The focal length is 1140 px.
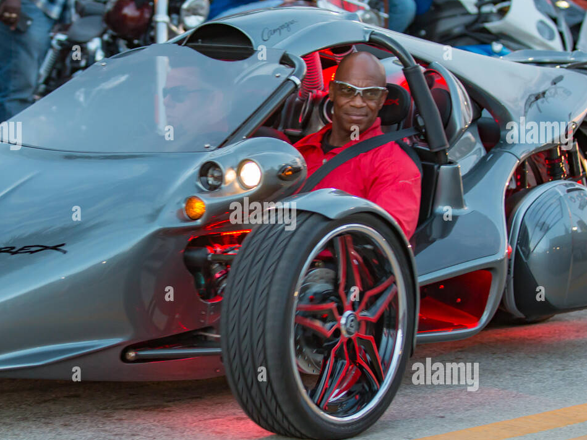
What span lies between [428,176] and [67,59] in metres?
4.19

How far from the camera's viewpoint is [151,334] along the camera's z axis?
3.46 m

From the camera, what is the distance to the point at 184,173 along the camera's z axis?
3.59m

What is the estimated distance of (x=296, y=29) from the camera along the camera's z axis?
4.22 m

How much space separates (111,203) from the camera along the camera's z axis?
353cm

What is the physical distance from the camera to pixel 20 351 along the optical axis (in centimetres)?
334

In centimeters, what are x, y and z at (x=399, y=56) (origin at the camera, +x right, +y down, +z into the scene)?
(40, -61, 428)

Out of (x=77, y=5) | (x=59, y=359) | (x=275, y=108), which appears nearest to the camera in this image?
(x=59, y=359)

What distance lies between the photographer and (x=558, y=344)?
5015 mm

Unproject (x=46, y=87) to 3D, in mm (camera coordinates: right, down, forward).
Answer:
(-1708, -918, 7895)

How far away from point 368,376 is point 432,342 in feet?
2.16

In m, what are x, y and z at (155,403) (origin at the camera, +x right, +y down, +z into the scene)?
(-0.47, 0.62, 3.85)

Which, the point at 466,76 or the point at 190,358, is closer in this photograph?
the point at 190,358

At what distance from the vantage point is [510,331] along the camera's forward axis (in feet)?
17.4

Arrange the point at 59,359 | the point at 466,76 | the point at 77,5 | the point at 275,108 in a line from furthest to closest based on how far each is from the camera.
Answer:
the point at 77,5 > the point at 466,76 > the point at 275,108 > the point at 59,359

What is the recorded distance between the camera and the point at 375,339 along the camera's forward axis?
3583mm

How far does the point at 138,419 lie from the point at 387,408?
793 millimetres

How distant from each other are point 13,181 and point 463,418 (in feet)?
5.47

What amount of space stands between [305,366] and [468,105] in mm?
1602

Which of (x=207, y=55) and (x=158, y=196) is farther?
(x=207, y=55)

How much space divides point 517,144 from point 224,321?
1.93 m

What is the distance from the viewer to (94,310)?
337 centimetres

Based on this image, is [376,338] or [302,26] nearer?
[376,338]
